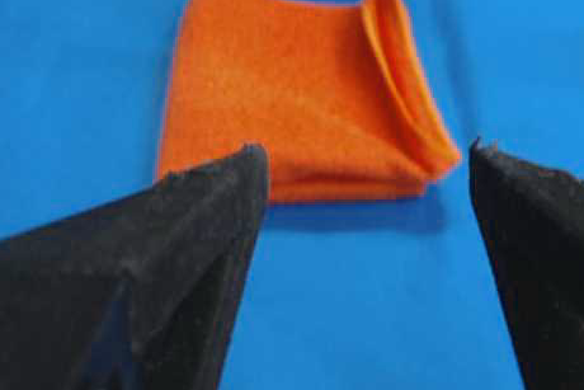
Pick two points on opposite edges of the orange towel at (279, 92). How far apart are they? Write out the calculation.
Actual span ~ 13.6 cm
Opposite edges: (166, 107), (424, 75)
Span in pixels = sqrt((424 - 166)**2 + (107 - 75)**2) = 260 px
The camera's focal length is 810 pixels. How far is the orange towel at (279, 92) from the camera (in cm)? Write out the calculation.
Distance from the camera = focal length * actual span / span in pixels = 810 * 13.6 / 260 = 42.4 cm
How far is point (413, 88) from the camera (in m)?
0.414
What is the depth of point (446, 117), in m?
0.449
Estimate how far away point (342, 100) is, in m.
0.438
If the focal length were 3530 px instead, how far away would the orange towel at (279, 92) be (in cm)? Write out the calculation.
Distance from the camera = focal length * actual span / span in pixels = 3530 * 13.6 / 260 = 184.6 cm
